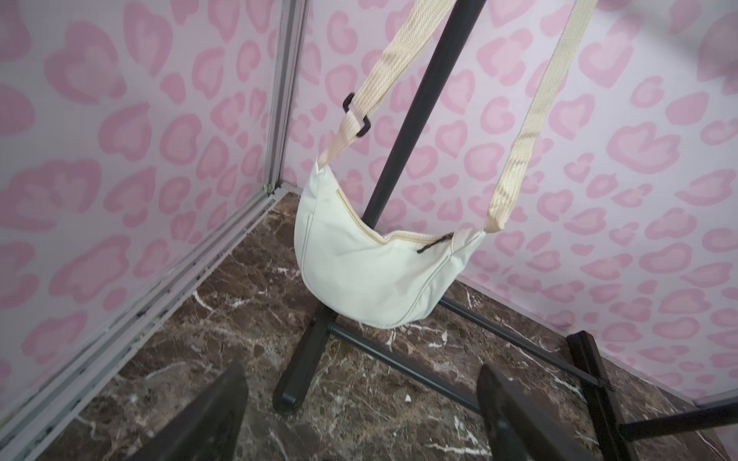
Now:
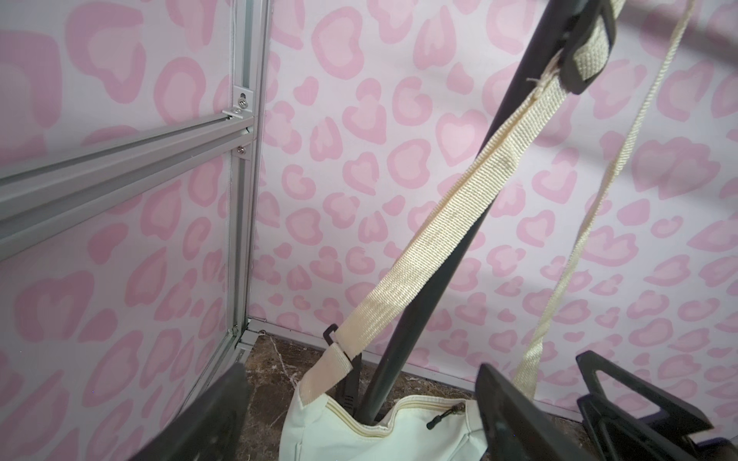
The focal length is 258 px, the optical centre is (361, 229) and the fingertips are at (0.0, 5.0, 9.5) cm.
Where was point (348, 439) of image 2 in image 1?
[350, 227]
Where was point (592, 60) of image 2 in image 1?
out of view
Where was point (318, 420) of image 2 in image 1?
[328, 200]
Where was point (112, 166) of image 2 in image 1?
out of view
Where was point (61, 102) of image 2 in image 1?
out of view
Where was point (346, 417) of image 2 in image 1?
[351, 210]
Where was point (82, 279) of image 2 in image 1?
[165, 27]
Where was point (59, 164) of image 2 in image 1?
out of view
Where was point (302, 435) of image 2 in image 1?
[315, 206]
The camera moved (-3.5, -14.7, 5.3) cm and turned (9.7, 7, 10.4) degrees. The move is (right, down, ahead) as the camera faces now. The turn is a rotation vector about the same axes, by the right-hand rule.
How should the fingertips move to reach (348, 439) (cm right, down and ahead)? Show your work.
In image 1: (350, 227)
Lens distortion: small, but non-square pixels can throw off triangulation
Depth by eye ≈ 27.2 cm
Right of the camera ≈ -1.3 cm
Down from the camera ≈ 20.7 cm
Offset = (right, down, depth) − fingertips = (-1.3, 20.7, 27.2) − (0.0, 5.0, 9.5) = (-1.3, 15.7, 17.7) cm
Would the fingertips close on that exact spot? no
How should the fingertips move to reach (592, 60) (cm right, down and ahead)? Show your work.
In image 1: out of view, so can't triangulate
Depth by eye ≈ 12.0 cm
Right of the camera ≈ 10.8 cm
Down from the camera ≈ -7.4 cm
Offset = (right, down, depth) − fingertips = (10.8, -7.4, 12.0) − (0.0, 5.0, 9.5) = (10.8, -12.4, 2.5) cm
Would the fingertips close on that exact spot? no
